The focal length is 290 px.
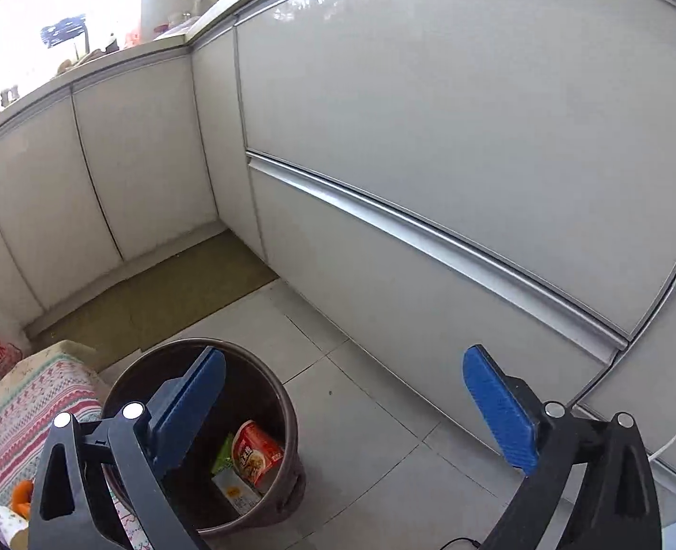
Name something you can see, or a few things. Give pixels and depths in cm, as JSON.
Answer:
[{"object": "brown bin", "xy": [261, 509], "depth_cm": 19.8}]

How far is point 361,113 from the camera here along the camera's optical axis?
31.3cm

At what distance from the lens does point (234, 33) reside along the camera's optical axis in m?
0.425

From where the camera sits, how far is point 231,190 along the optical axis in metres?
0.804

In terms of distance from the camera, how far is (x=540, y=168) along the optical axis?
189mm

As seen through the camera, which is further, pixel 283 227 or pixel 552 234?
pixel 283 227

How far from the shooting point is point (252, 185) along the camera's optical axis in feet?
2.168

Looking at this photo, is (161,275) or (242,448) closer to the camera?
(242,448)

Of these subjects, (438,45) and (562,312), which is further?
(562,312)

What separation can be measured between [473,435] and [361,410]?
0.241 m

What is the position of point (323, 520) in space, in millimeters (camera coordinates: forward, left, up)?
(389, 30, -441)

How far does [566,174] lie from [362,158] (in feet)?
0.804

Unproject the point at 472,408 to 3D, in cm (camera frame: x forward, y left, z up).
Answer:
(38.8, -20.7, -20.9)

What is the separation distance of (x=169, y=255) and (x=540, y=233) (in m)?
1.132

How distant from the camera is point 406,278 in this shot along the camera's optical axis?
1.268ft

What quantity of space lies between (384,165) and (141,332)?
82.2 centimetres

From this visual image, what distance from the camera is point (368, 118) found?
309 millimetres

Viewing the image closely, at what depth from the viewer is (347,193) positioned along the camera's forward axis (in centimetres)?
40.4
